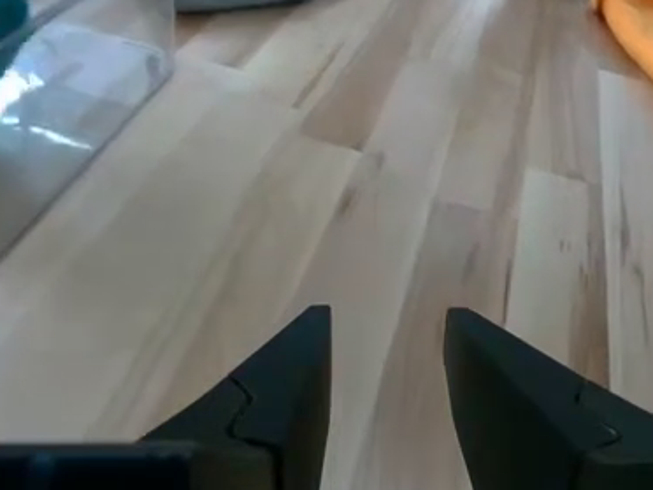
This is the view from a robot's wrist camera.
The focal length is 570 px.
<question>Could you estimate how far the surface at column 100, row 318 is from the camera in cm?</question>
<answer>21.7 cm</answer>
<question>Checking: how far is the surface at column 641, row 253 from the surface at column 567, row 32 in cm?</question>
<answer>24.1 cm</answer>
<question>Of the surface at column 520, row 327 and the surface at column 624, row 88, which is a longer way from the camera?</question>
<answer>The surface at column 624, row 88</answer>
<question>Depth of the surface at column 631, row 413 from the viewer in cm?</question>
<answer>6.5 cm</answer>
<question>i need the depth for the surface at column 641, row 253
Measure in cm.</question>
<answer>27.4 cm</answer>
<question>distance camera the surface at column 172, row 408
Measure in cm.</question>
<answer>19.6 cm</answer>
